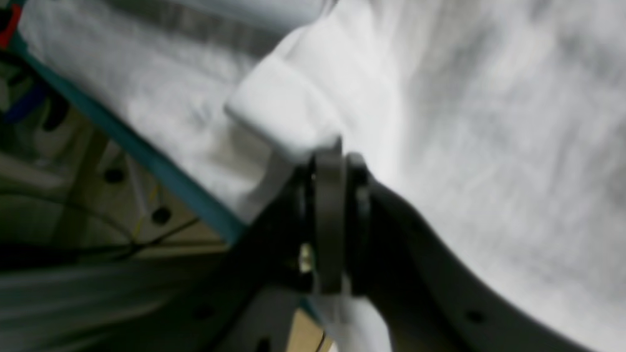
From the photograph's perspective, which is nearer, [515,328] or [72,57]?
[515,328]

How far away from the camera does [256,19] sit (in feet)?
0.674

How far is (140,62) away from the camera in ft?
0.852

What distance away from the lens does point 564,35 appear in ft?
0.431

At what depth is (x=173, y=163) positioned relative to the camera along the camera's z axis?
23.2 cm

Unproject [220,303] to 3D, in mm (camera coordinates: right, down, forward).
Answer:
(-16, 22, 61)

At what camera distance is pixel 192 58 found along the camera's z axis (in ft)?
0.803

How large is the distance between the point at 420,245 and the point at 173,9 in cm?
27.1

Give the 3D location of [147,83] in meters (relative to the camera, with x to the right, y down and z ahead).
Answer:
(-0.111, -0.063, 0.244)

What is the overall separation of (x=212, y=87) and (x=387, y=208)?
176 mm

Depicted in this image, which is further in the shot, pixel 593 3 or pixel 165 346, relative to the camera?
pixel 593 3

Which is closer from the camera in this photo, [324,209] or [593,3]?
[324,209]

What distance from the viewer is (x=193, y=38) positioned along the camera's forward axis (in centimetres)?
25.0

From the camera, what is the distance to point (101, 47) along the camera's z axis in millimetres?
289

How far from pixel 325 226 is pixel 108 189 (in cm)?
174.4

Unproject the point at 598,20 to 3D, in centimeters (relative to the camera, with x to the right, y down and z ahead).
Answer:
(11.0, -6.0, 12.4)

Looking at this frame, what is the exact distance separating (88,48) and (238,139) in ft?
0.590

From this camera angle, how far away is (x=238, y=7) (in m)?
0.205

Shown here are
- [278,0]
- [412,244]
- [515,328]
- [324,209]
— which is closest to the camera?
[515,328]

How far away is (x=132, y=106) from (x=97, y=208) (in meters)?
1.609

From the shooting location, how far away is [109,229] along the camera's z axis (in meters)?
1.551

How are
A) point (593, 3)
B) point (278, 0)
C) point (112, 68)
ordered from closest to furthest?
1. point (593, 3)
2. point (278, 0)
3. point (112, 68)

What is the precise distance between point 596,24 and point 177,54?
0.242 meters
